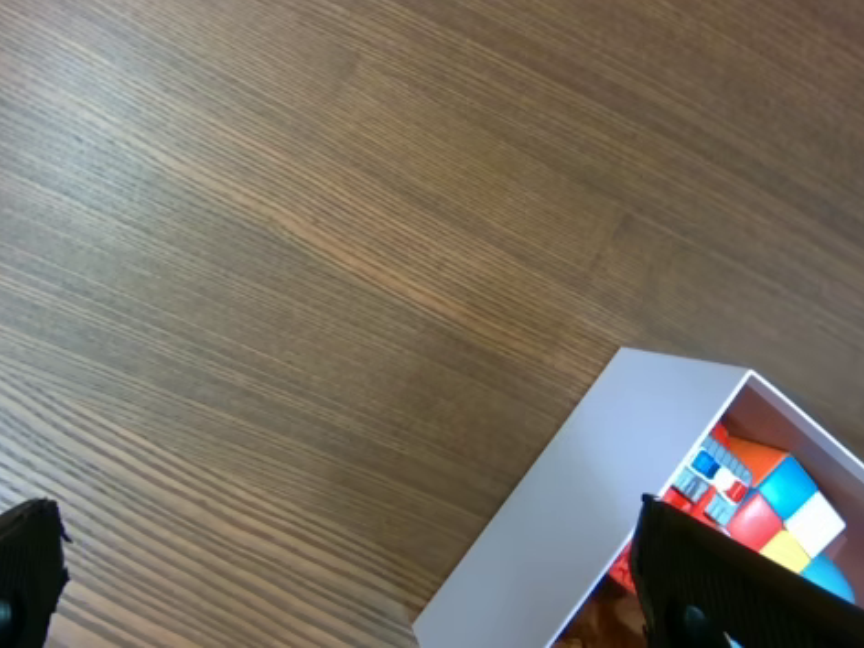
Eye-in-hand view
How far is it from the fingertips to the toy at [742, 489]? 24.4 centimeters.
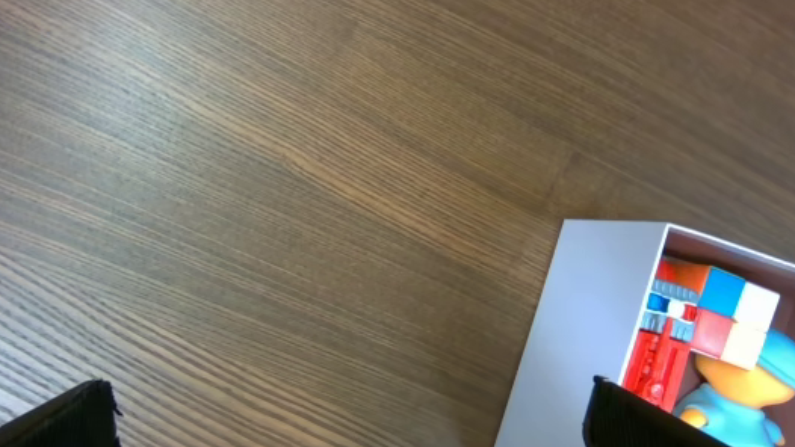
How far is it from the fingertips to the blue hat? 33.2 centimeters.
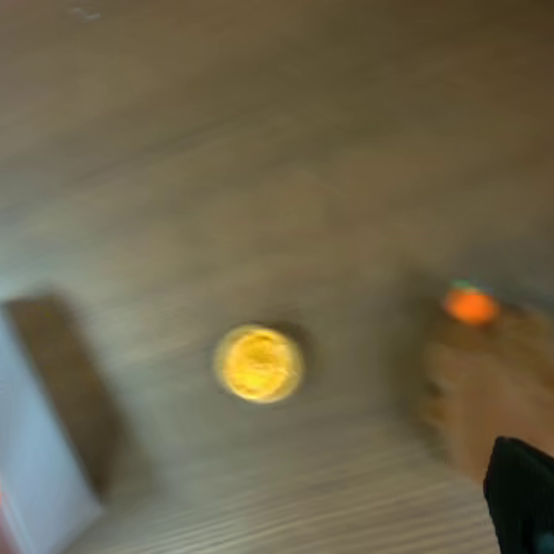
How far is it from the fingertips to the brown plush toy? 23.1 centimeters.
